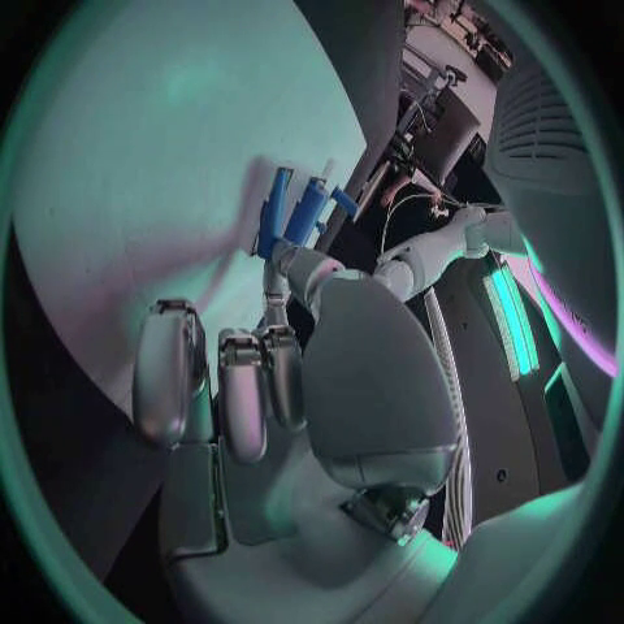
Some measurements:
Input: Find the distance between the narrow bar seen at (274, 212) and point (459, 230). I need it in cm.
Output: About 52.7 centimeters
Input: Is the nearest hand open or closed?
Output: Partly open, fingers bent
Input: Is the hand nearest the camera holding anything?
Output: No, the nearest robot hand doesn't appear to be holding anything.
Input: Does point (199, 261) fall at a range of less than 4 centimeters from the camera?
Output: No
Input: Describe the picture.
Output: A fisheye view shows a grey robot hand in front, with blue objects and another robotic arm beyond it near a pale surface, and cables and equipment in the background.
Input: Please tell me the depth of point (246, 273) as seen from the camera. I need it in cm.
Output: About 15.8 centimeters
